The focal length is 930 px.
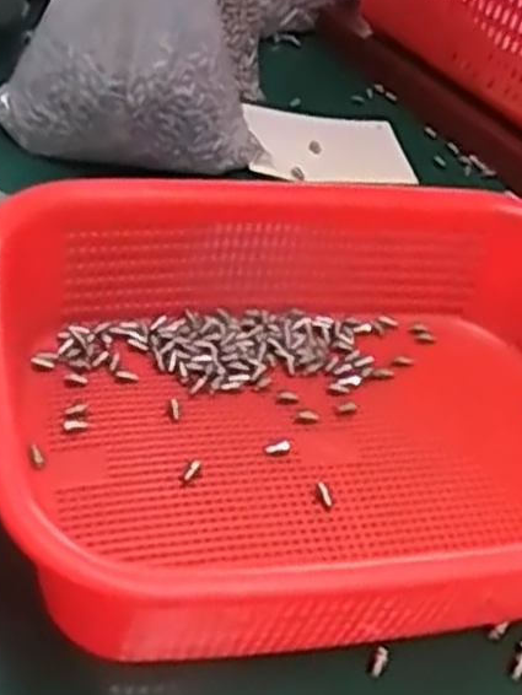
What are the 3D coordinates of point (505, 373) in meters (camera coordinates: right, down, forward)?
(0.119, 0.012, 0.459)

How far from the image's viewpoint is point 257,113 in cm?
58.8

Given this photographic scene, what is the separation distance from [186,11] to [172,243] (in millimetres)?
155

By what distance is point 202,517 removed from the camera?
360 millimetres

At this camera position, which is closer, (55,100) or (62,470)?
(62,470)

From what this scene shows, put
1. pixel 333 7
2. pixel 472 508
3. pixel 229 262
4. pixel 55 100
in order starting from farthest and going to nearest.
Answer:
pixel 333 7
pixel 55 100
pixel 229 262
pixel 472 508

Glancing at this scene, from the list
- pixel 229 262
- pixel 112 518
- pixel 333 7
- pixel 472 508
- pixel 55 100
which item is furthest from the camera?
pixel 333 7

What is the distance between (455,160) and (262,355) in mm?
267

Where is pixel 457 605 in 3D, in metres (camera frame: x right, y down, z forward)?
(0.072, 0.095, 0.353)

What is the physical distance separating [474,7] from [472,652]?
0.433m

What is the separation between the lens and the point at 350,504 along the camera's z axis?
0.375 metres

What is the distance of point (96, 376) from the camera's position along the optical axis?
1.311 ft

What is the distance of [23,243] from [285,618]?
0.173 meters

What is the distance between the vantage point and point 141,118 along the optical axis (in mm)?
485

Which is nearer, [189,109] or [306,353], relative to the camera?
[306,353]

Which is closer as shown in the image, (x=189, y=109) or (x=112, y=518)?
(x=112, y=518)

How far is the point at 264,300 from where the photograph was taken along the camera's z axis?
450 mm

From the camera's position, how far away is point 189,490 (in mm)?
366

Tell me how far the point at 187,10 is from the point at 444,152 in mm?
218

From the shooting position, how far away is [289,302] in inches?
17.87

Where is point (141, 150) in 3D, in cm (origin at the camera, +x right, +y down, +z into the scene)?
(-6.7, -11.0, 51.1)

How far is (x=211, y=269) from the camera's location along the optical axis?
1.418 ft

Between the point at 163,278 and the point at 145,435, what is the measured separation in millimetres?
82
